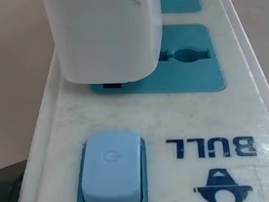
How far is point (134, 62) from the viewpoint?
8.9 centimetres

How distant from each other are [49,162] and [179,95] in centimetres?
3.6

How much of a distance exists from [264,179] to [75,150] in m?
0.038

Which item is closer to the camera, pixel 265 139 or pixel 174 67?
pixel 265 139

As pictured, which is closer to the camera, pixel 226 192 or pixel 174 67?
pixel 226 192

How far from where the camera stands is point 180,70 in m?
0.102

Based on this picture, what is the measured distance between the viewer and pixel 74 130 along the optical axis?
8.6 cm

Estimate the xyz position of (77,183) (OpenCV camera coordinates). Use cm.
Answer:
(-1.1, 1.6, 7.3)

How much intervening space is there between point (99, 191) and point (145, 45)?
36 millimetres

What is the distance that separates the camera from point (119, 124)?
87mm

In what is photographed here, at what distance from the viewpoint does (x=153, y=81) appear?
0.099 m

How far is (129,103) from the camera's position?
9.2cm

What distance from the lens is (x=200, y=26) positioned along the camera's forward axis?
0.398 ft

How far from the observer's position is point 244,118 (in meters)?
0.088

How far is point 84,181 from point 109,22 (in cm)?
3.4

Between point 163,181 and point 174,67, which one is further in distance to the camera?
point 174,67

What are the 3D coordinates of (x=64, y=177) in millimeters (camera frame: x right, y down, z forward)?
(-14, 15, 75)

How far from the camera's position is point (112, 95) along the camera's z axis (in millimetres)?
95

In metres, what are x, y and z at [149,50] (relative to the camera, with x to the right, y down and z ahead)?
(0.003, -0.011, 0.090)
